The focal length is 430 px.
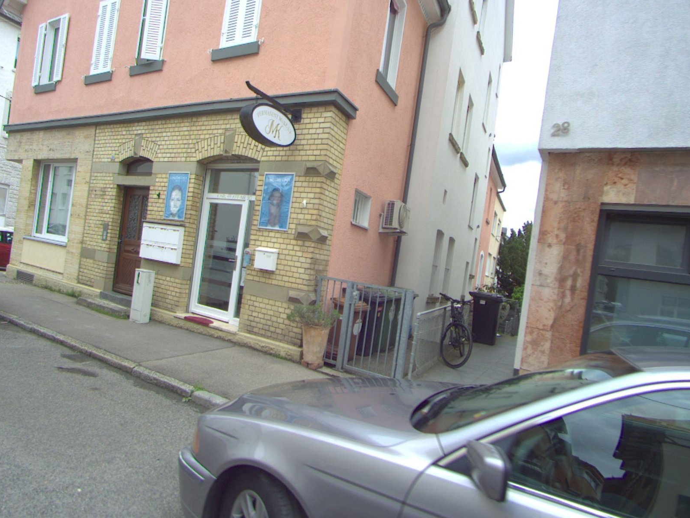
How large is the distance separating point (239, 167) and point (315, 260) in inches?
94.0

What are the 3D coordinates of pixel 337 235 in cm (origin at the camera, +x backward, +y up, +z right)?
(-684, 36, -12)

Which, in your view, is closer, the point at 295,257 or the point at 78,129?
the point at 295,257

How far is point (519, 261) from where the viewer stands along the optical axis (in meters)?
32.9

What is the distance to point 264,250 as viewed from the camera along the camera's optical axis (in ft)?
22.1

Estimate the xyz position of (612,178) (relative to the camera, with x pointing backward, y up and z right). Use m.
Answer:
(-4.41, 0.79, 2.72)

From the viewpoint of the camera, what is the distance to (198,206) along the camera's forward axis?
7.87 meters

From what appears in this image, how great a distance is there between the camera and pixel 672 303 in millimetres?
4192

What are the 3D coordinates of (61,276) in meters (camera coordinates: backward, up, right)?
(-9.97, -0.40, -6.75)

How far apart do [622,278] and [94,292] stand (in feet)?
31.2

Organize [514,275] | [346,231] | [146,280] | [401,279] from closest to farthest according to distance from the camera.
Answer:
1. [346,231]
2. [146,280]
3. [401,279]
4. [514,275]

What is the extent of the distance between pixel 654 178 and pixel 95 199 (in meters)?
10.0

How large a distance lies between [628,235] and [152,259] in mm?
7545

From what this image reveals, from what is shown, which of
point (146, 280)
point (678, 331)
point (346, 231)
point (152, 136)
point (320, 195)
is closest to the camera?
point (678, 331)

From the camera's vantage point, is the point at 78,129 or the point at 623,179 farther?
the point at 78,129

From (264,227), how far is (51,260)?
6834mm

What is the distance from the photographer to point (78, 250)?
31.7ft

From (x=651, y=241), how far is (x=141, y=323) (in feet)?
25.3

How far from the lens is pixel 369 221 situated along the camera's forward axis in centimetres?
802

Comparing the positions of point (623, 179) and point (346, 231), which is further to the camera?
point (346, 231)

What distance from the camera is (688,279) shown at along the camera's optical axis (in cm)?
414

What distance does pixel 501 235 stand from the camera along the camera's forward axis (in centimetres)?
3422

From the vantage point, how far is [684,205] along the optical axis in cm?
410
